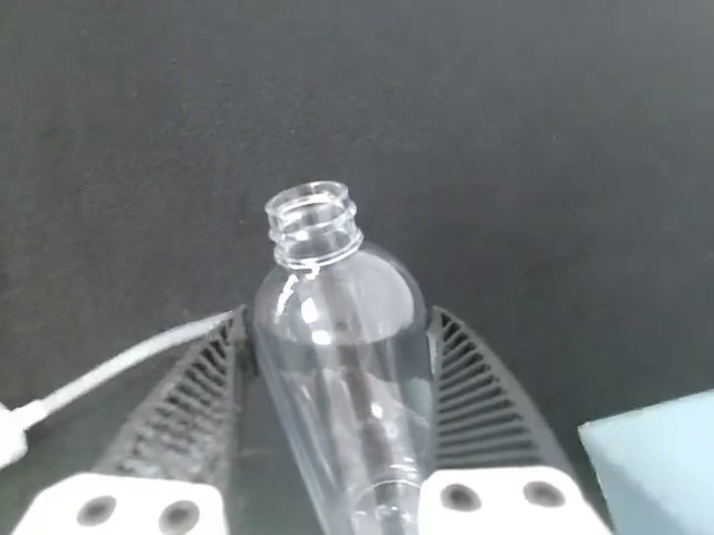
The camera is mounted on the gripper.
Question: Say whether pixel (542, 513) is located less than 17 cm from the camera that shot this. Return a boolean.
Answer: true

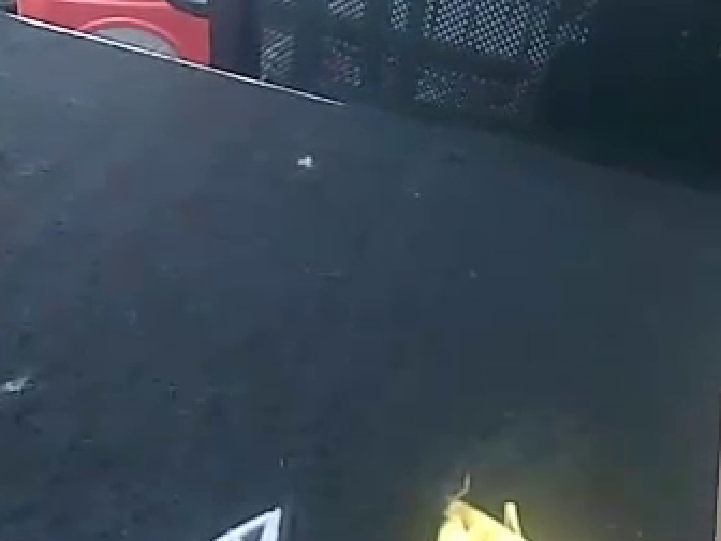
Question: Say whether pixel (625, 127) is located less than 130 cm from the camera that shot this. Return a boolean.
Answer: true

